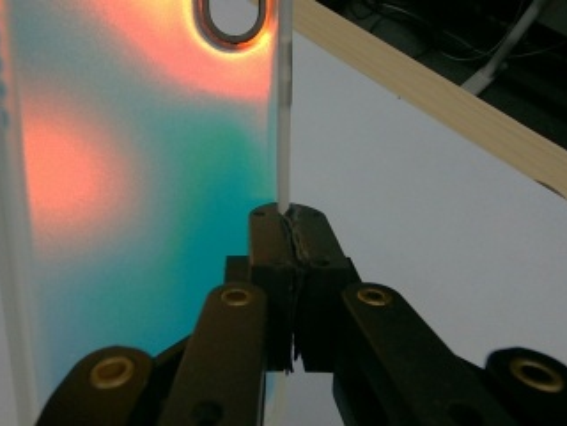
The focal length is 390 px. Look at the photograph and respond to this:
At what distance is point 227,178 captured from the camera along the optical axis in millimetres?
135

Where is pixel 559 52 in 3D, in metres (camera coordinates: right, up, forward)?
(1.052, 0.616, 1.564)

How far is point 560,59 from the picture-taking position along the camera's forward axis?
5.333 feet

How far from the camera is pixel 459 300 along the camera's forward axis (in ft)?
0.814

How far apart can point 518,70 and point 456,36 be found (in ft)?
0.916

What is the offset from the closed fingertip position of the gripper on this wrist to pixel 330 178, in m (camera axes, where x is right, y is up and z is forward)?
(0.034, 0.031, 0.172)

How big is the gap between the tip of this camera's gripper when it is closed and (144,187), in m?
0.048

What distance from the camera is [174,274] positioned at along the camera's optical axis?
0.131 m

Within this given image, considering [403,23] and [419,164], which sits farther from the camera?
[403,23]

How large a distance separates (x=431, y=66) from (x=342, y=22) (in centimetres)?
128.8

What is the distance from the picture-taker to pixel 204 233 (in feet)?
0.443

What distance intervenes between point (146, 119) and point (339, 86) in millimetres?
259

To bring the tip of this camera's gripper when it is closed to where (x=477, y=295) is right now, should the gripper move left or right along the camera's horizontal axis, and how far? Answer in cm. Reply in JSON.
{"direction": "right", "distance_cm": 12.2}

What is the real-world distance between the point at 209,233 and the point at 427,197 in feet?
0.666

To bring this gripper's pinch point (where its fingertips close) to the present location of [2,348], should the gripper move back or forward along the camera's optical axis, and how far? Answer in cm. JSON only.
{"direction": "forward", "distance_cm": 7.0}

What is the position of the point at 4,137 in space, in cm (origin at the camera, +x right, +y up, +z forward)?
(-7.8, 2.1, 10.1)

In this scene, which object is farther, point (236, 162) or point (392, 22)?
point (392, 22)

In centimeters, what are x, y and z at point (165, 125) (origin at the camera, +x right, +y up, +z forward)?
(-3.8, 2.8, 12.1)

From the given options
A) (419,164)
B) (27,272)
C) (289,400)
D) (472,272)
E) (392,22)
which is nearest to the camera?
(27,272)

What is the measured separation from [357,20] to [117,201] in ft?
5.845

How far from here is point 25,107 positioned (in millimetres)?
102

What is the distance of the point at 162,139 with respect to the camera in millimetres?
122

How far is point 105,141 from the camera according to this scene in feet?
0.375

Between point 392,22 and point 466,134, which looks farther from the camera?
point 392,22

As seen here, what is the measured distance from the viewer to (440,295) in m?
0.248

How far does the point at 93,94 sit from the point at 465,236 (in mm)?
251

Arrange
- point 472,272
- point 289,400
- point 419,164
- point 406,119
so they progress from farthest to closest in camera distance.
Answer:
point 406,119 → point 419,164 → point 472,272 → point 289,400
